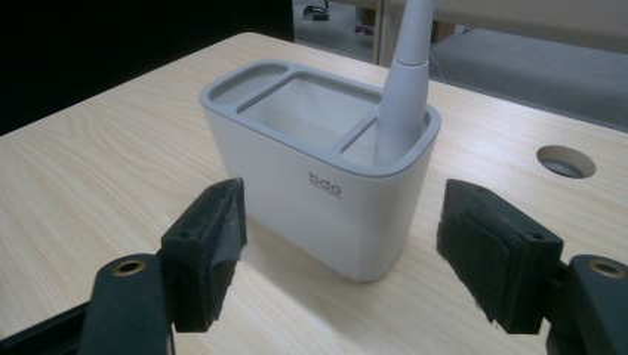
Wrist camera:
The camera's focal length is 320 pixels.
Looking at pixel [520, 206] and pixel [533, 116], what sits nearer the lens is pixel [520, 206].
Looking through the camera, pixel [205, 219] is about 0.074 m away.
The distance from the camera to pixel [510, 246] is 0.068 m.
